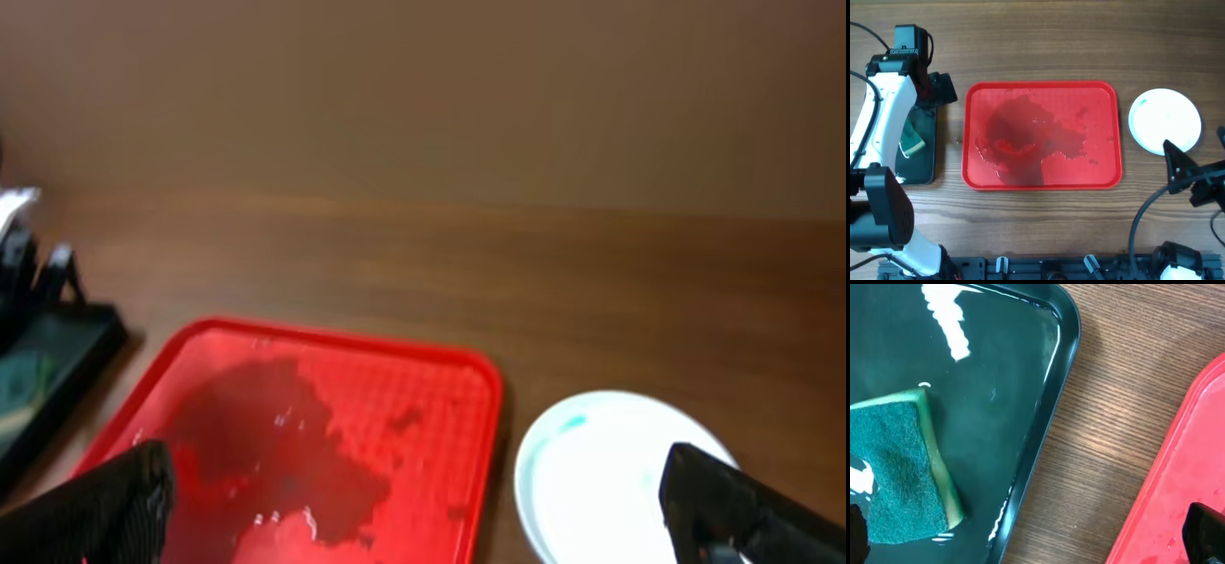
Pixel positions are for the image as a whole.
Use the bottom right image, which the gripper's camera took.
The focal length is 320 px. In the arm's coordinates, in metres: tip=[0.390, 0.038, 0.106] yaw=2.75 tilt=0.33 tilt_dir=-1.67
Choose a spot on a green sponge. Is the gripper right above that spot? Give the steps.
Green sponge: at (902, 467)
Where the gripper would land: (1042, 437)
Error right in the image ~ -0.082 m
Error up in the image ~ -0.016 m
Image right, in the arm's axes = (cos(yaw), sin(yaw)) = (cos(2.75), sin(2.75)) = (-0.924, 0.382)
Image up, in the arm's axes = (-sin(yaw), cos(yaw)) = (-0.382, -0.924)
Move = error right * image right + error up * image up = -0.082 * (-0.924, 0.382) + (-0.016) * (-0.382, -0.924) = (0.082, -0.017) m
Target = tip + move = (0.390, 0.038) + (0.082, -0.017) = (0.472, 0.021) m
Distance to move = sqrt(0.082**2 + (-0.017)**2) = 0.084 m
Lined up (within 0.02 m)? 0.084 >= 0.02, so no
